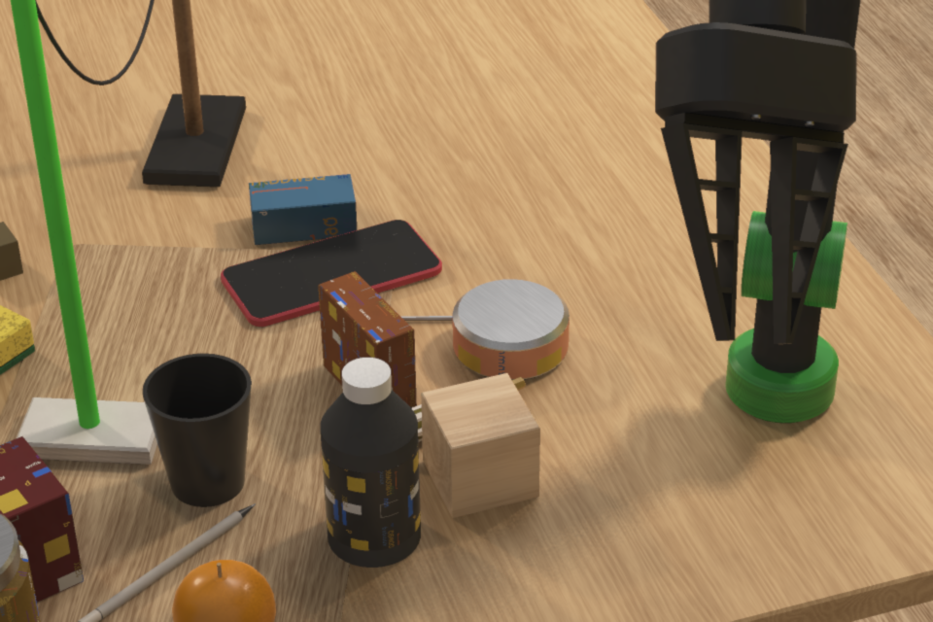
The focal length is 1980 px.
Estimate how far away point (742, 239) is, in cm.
157.0
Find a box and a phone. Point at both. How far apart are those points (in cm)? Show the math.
Box: at (302, 209), depth ~ 155.5 cm
Phone: at (322, 260), depth ~ 153.4 cm
Gap across the image ~ 4.4 cm
Depth gap = 155.5 - 153.4 = 2.1 cm
Distance = sqrt(gap across the image**2 + depth gap**2) = sqrt(4.4**2 + 2.1**2) = 4.9 cm
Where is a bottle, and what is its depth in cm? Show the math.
Position in the image: (370, 468)
Opposite edges: (322, 464), (418, 460)
Size in the image = sqrt((418 - 322)**2 + (464 - 460)**2) = 96 px
Real size ~ 6.0 cm
Depth = focal length * real size / size in the image = 1980 * 6.0 / 96 = 123.8 cm
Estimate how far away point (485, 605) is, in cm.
124.8
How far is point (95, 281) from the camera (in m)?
1.529
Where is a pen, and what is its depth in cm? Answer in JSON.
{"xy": [165, 566], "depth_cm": 126.7}
